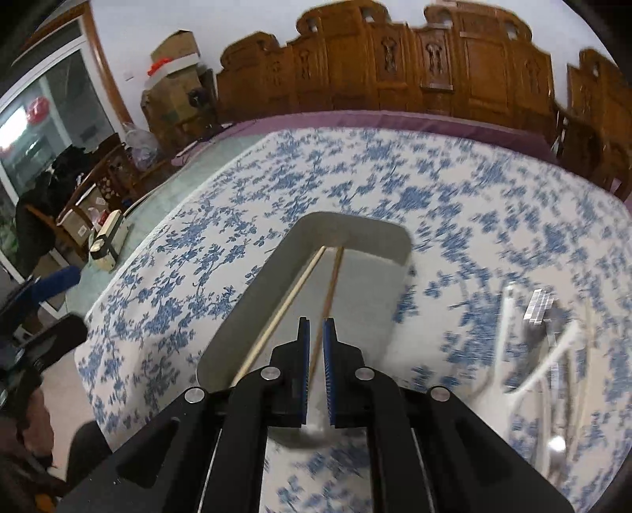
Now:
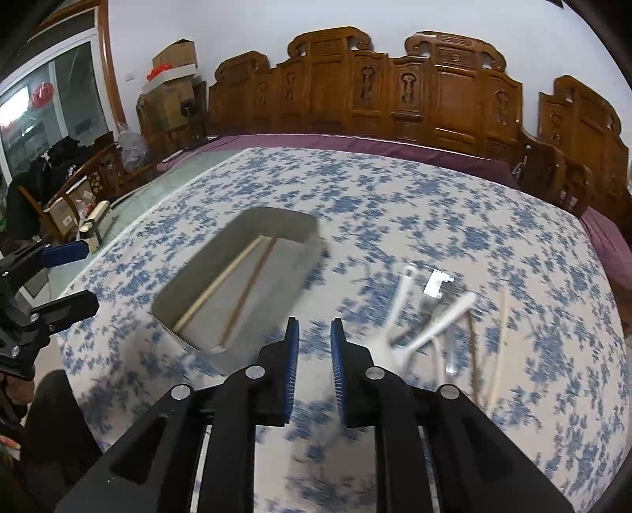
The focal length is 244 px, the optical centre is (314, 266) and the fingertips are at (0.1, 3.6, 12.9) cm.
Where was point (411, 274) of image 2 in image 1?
[512, 295]
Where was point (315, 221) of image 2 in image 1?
[406, 234]
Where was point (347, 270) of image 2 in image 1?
[440, 291]
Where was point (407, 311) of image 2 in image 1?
[511, 342]
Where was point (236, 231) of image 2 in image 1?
[293, 247]
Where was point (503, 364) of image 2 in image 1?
[589, 390]
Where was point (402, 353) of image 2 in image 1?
[512, 398]
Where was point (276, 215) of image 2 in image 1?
[344, 222]
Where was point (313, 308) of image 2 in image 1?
[410, 349]
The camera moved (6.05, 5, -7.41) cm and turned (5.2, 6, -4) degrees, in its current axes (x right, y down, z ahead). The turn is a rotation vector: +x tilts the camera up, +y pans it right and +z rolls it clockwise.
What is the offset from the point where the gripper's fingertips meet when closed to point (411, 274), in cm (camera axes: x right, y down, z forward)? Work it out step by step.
In image 1: (512, 295)
Lens distortion: too large to triangulate
Depth: about 27.6 cm
Right of the camera: about 11.6 cm
Down from the camera: about 1.0 cm
From the fingertips = (right, down, depth) - fingertips = (11.6, 1.0, 27.6) - (0.1, 3.6, 12.9) = (11.5, -2.6, 14.7) cm
If I closed now, would that point be between the fingertips? no
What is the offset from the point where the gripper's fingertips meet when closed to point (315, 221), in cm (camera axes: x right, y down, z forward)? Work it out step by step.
In image 1: (406, 234)
Lens distortion: small
Corrected for the turn = (406, 234) rotated by (-5.2, -6, 4) degrees = (378, 262)
Disparity in x = 378 - 315 = 63 px
Pixels from centre = 378 - 314 = 64 px
Depth = (focal length * move right - pixels from centre * move ahead) / disparity = (244 * 6.05 - 64 * (-7.41)) / 63 = (1476.2 - (-474.24)) / 63 = 1950.44 / 63 = 31.0 cm
Right of the camera = (x - centre x) * depth / focal length = (315 - 314) * 31.0 / 244 = 0.1 cm
Down from the camera = (y - centre y) * depth / focal length = (221 - 266) * 31.0 / 244 = -5.7 cm
From the fingertips = (right, down, depth) - fingertips = (0.1, -5.7, 31.0) - (0.1, 3.6, 12.9) = (0.0, -9.3, 18.1) cm
If I closed now, would that point be between the fingertips? no
